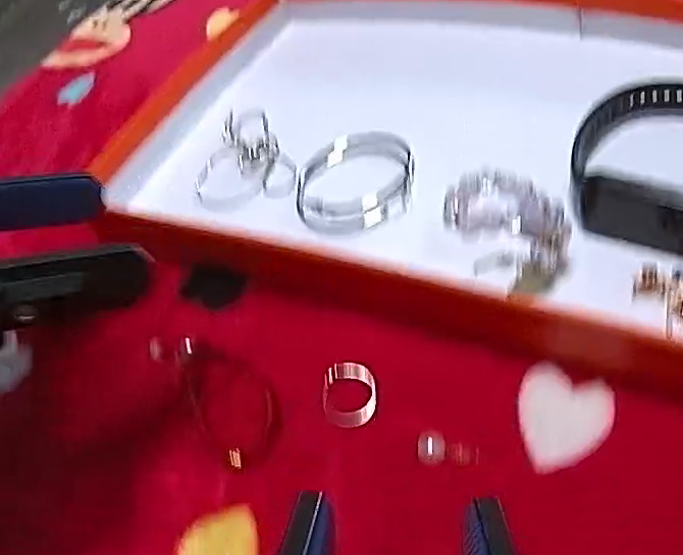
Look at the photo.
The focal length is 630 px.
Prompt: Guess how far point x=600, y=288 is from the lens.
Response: ~18.8 centimeters.

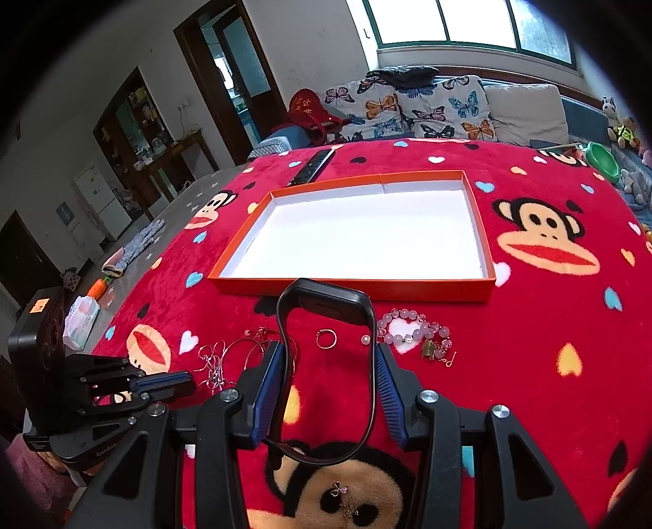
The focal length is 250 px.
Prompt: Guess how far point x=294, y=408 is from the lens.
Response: ~17.3 centimeters.

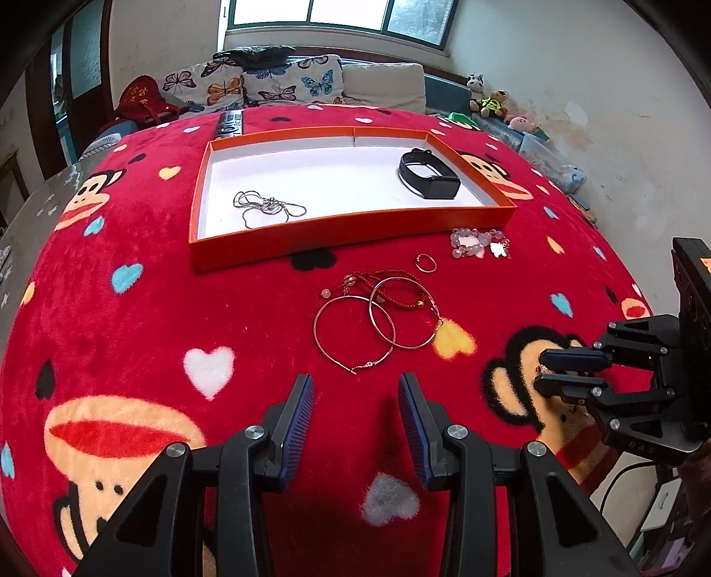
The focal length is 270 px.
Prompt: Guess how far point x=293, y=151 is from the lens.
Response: ~28.6 centimeters.

